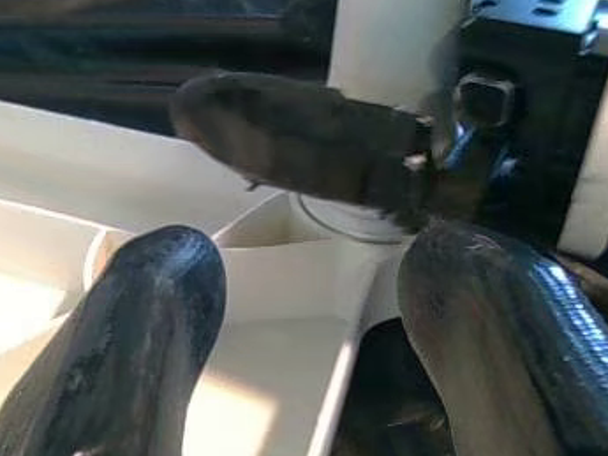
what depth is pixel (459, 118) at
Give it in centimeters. That's 15.0 cm.
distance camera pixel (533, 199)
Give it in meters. About 0.152 m from the camera.
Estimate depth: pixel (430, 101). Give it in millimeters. Somewhere near 163 mm.
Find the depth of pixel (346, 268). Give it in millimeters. That's 182 mm.
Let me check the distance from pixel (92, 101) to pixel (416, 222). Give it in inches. Estimated: 6.7 in.
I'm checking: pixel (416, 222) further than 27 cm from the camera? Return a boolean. False
